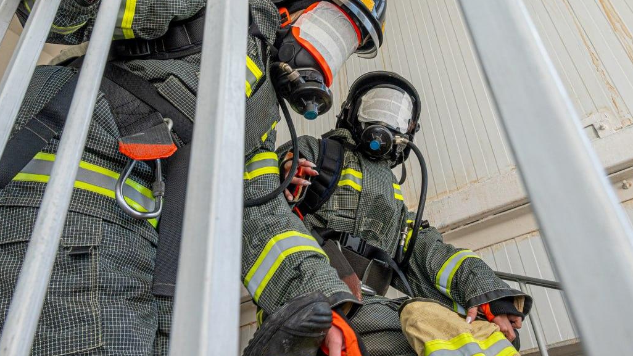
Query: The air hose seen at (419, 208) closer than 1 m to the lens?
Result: no
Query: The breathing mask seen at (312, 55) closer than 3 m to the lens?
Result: yes
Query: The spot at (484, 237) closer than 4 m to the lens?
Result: yes
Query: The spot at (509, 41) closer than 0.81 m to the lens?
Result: yes
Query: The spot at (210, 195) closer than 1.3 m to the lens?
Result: yes
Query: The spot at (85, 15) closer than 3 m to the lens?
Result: yes
